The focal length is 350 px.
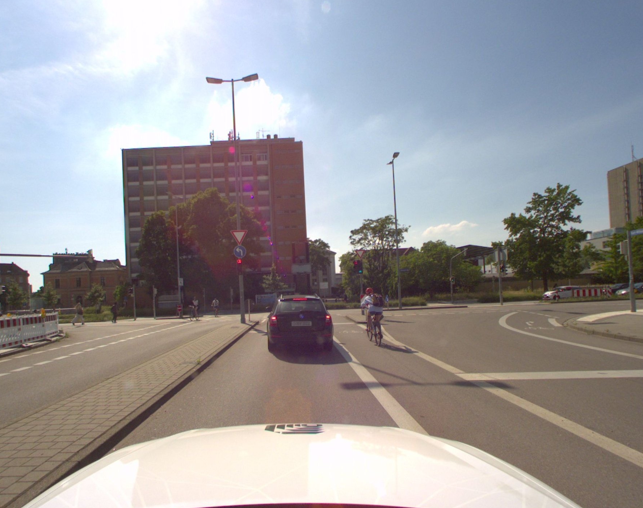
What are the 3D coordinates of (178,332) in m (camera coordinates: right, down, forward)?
(-6.22, 3.36, 14.40)

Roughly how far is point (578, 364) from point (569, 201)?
52907mm

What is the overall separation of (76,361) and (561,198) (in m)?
62.4

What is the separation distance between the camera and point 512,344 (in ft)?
32.3

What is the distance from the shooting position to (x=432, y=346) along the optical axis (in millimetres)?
9622

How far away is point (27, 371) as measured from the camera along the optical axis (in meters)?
7.22

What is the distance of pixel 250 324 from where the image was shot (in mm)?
15631

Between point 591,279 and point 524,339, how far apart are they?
6599 cm

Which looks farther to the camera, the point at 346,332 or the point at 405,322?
the point at 405,322

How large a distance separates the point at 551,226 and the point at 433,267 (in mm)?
20613

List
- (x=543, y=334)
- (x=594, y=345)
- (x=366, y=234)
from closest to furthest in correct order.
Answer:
(x=594, y=345) → (x=543, y=334) → (x=366, y=234)

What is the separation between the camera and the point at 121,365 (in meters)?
7.34

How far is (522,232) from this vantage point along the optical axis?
56642 millimetres

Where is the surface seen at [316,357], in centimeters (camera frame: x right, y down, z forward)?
(-15, 239, 804)

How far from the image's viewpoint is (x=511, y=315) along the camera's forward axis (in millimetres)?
17837

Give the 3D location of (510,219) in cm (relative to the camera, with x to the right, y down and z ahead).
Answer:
(2606, -454, 5269)

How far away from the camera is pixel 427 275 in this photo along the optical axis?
4710cm

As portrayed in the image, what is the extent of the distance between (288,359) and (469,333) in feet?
24.5

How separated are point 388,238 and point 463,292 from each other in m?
18.7

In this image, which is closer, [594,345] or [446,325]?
[594,345]

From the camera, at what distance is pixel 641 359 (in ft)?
25.3

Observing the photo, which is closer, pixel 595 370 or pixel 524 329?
pixel 595 370

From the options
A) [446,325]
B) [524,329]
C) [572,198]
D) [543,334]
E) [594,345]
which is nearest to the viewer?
[594,345]
